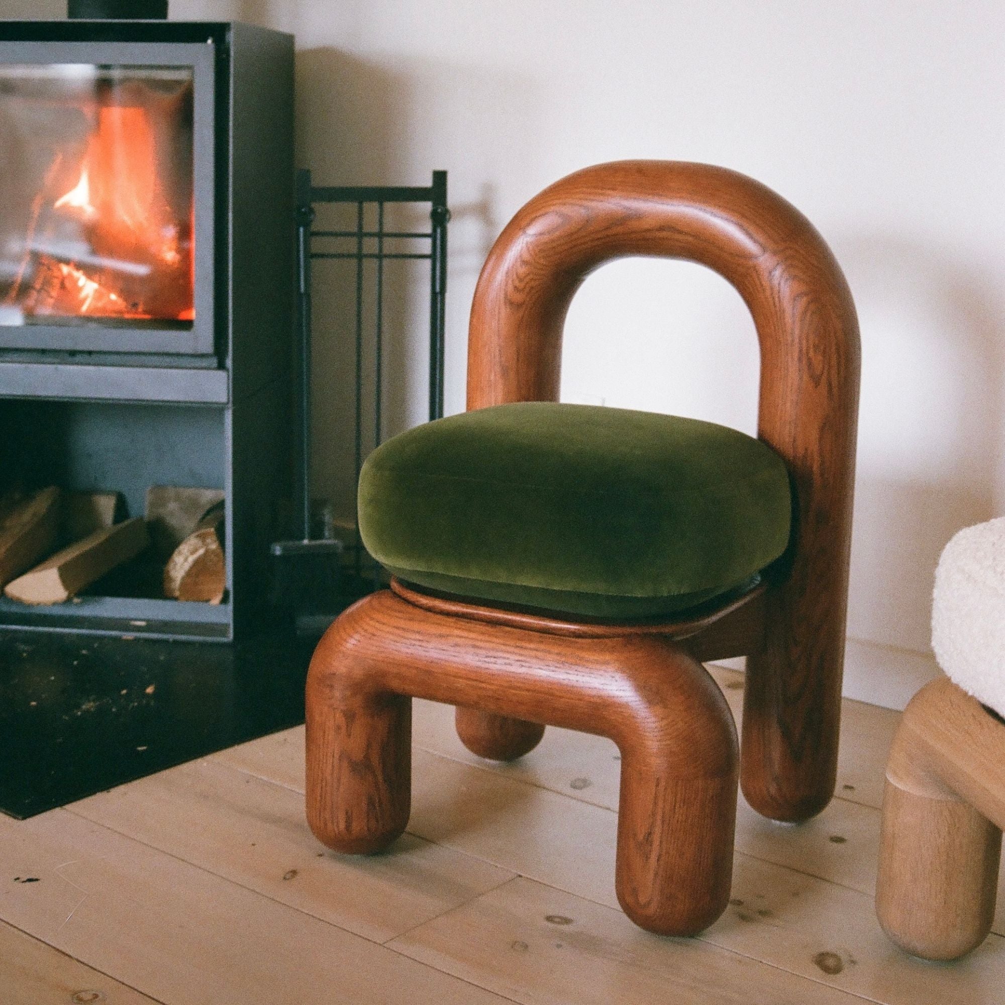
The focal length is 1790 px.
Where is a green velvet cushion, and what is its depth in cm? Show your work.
Position in the image: (576, 507)
Endpoints: (359, 501), (790, 513)
Size in pixels = sqrt((790 - 359)^2 + (513 - 501)^2) = 431 px
Actual size ≈ 41.4 cm
Distance from the camera = focal length * actual size / size in pixels = 1790 * 41.4 / 431 = 171.9 cm
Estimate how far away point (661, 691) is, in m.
1.699
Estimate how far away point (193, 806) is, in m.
2.003
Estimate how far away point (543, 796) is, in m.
2.068
